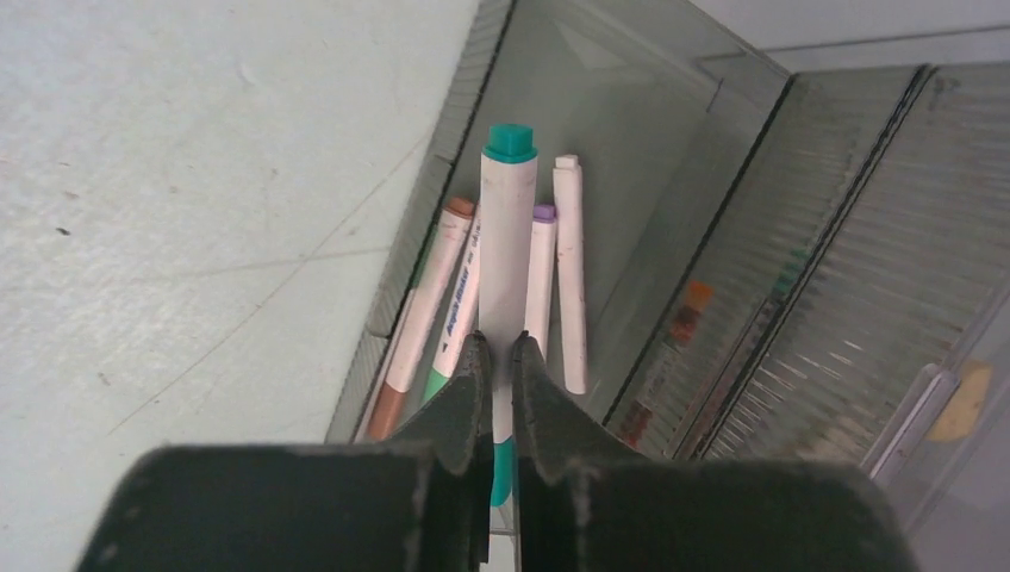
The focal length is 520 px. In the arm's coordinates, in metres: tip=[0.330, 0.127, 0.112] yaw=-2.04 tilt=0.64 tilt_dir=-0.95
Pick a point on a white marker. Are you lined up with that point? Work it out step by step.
White marker: pixel (566, 163)
Going straight down, the gripper lands at: (442, 265)
Offset right in the image ≈ 0.057 m
Offset up in the image ≈ 0.041 m
Image right, in the arm's axes = (cos(yaw), sin(yaw)) = (cos(-2.04), sin(-2.04)) = (-0.452, -0.892)
Image up, in the arm's axes = (-sin(yaw), cos(yaw)) = (0.892, -0.452)
Move = offset right · image right + offset up · image up = 0.057 · (-0.452, -0.892) + 0.041 · (0.892, -0.452) = (0.011, -0.069) m
Target = tip + move = (0.330, 0.127) + (0.011, -0.069) = (0.341, 0.058) m
Length of the move = √(0.011² + (-0.069)²) = 0.070 m
Lined up (within 0.02 m)? 0.070 ≥ 0.02, so no
